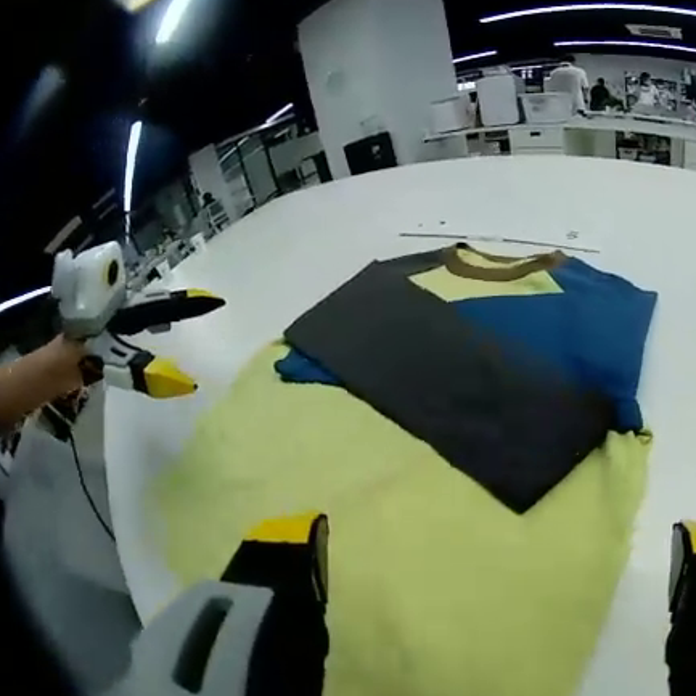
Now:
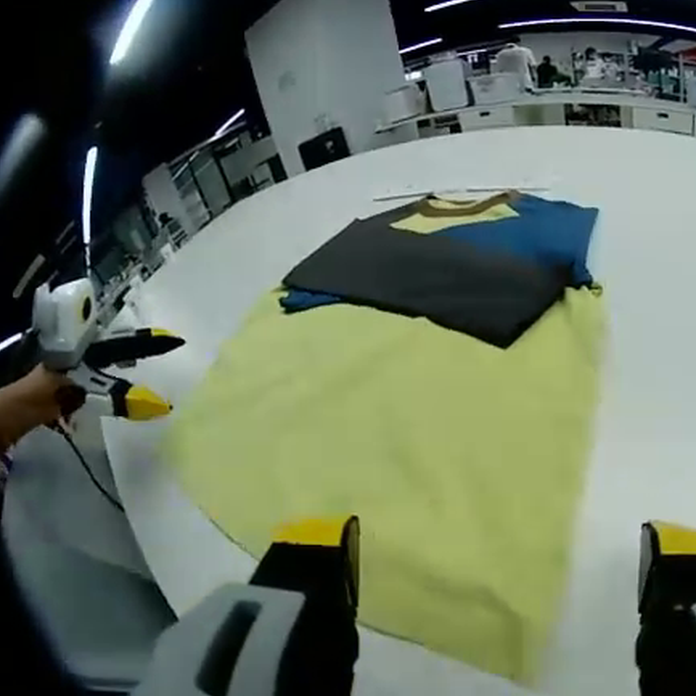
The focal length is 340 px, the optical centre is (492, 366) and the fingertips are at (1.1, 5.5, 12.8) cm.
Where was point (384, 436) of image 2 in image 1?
[371, 599]
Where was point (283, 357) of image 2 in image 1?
[272, 447]
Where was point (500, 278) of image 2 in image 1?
[528, 402]
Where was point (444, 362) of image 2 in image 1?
[445, 521]
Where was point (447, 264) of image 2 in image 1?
[464, 363]
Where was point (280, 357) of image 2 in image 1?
[269, 445]
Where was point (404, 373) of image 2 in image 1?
[398, 524]
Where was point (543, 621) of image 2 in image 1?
out of view
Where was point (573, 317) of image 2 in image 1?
[611, 478]
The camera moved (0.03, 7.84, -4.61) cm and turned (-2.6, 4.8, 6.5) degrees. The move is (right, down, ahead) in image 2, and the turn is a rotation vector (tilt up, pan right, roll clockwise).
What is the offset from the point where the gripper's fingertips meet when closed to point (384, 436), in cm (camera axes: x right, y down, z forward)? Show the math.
Match in image 1: (371, 599)
Lens distortion: too large to triangulate
Depth ~ 17.9 cm
Right of the camera ~ -6.0 cm
Down from the camera ~ 3.9 cm
Offset = (right, down, depth) - fingertips = (-6.0, 3.9, 17.9) - (1.1, 5.5, 12.8) = (-7.1, -1.6, 5.1) cm
Between the fingers? no
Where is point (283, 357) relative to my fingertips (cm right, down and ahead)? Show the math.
Match in image 1: (272, 447)
Lens distortion: too large to triangulate
Depth ~ 24.5 cm
Right of the camera ~ -17.5 cm
Down from the camera ~ -0.7 cm
Offset = (right, down, depth) - fingertips = (-17.5, -0.7, 24.5) - (1.1, 5.5, 12.8) = (-18.6, -6.2, 11.7) cm
Between the fingers? no
